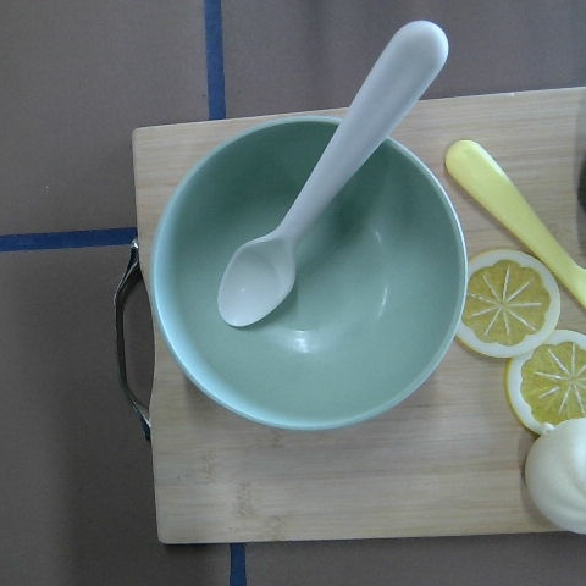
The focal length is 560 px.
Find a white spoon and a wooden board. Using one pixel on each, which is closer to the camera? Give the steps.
White spoon: pixel (335, 159), depth ≈ 24.1 cm
Wooden board: pixel (324, 490), depth ≈ 31.9 cm
Depths: 24.1 < 31.9
Closer to the camera: white spoon
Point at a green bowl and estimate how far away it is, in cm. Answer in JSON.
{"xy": [372, 305], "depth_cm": 28.5}
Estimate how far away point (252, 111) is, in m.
0.334
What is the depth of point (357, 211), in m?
0.284
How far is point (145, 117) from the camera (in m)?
0.339
